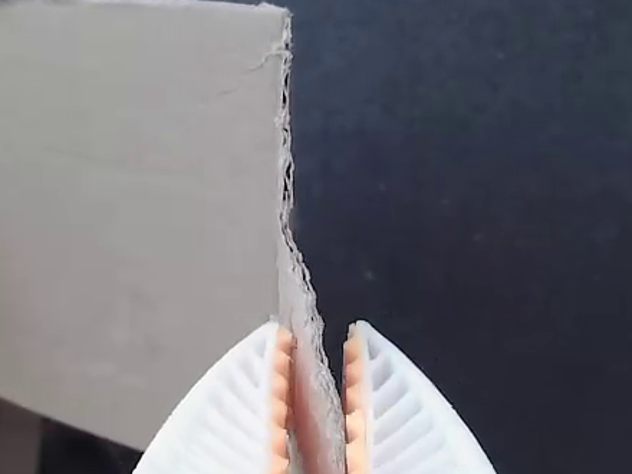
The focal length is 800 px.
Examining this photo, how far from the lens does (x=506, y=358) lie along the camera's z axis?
27.5 centimetres

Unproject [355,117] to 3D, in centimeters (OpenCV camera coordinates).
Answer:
(1.5, -4.5, 29.6)

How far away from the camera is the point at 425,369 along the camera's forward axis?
0.924 ft

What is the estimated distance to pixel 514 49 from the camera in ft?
0.933

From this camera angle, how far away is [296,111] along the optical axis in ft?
0.991

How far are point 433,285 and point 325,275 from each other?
1.58 inches

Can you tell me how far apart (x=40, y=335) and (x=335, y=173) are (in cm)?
13.1

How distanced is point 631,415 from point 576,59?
135 millimetres

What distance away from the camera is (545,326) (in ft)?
0.895

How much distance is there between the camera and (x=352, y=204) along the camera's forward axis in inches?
11.56

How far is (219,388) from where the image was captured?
0.433 ft

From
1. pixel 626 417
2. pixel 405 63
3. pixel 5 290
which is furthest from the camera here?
pixel 405 63

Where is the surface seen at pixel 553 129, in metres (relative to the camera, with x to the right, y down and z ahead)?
(0.087, -0.039, 0.278)

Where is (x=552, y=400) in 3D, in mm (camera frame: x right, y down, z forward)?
(85, 59, 270)

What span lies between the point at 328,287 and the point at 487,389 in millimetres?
70

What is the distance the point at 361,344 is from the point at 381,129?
0.533 feet

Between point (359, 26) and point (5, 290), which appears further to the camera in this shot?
point (359, 26)

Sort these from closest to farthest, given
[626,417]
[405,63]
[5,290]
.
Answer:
[5,290], [626,417], [405,63]

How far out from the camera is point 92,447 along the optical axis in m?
0.282

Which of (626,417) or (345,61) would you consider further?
(345,61)

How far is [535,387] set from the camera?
27.2 centimetres

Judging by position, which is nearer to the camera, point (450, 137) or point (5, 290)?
point (5, 290)

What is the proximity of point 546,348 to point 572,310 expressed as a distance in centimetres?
1.6
